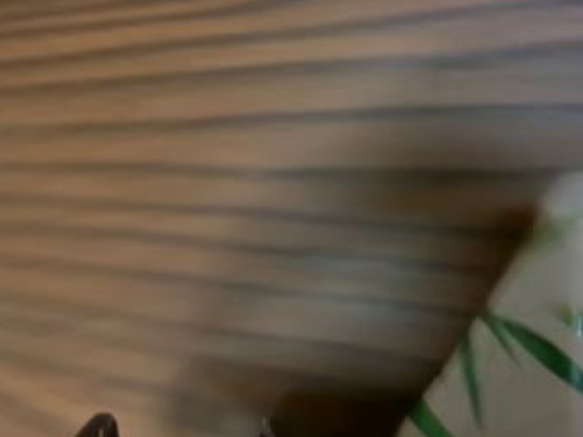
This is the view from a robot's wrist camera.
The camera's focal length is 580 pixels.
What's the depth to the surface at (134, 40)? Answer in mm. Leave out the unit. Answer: 117
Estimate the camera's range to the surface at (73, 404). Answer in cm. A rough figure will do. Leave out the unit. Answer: 12
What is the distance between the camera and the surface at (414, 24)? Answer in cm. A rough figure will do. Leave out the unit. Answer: 11
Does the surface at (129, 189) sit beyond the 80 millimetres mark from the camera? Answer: Yes.
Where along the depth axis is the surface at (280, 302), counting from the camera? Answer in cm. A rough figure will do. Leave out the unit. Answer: 11
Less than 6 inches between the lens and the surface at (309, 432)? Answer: Yes.
